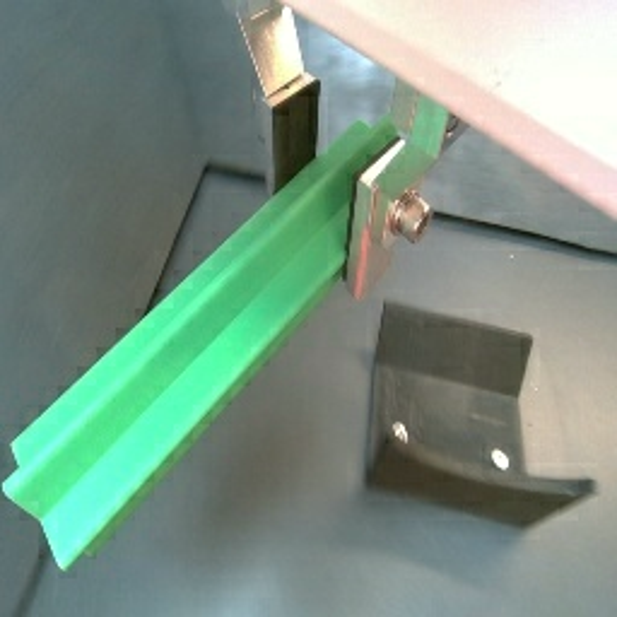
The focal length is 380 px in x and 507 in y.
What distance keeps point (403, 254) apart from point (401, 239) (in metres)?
0.01

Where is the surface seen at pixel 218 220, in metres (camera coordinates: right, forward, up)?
(-0.087, 0.395, 0.071)

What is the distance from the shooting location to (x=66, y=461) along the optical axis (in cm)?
11.4

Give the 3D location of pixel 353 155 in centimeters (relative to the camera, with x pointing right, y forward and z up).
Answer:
(2.2, 15.9, 4.9)

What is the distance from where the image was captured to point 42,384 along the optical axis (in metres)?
0.27

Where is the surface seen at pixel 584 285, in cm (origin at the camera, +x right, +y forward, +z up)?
(28.2, 37.2, 1.9)

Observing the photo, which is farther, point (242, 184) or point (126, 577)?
point (242, 184)

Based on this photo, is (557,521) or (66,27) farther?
(66,27)

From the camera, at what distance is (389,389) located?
0.31 meters

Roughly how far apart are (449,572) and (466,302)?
0.18m

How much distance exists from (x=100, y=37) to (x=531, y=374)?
1.473ft

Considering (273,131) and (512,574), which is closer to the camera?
(273,131)

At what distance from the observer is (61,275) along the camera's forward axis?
0.936ft

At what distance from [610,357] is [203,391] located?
1.228 feet

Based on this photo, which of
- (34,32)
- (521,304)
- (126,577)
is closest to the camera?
(126,577)

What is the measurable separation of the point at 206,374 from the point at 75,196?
242 millimetres

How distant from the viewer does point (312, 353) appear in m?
0.33

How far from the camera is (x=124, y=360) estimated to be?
0.12 meters

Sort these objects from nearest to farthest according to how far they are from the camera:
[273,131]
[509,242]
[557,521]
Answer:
[273,131], [557,521], [509,242]

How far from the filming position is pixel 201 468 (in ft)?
0.93

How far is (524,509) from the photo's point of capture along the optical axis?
247mm

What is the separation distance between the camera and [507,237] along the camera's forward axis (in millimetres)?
397

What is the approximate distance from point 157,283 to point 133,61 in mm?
166
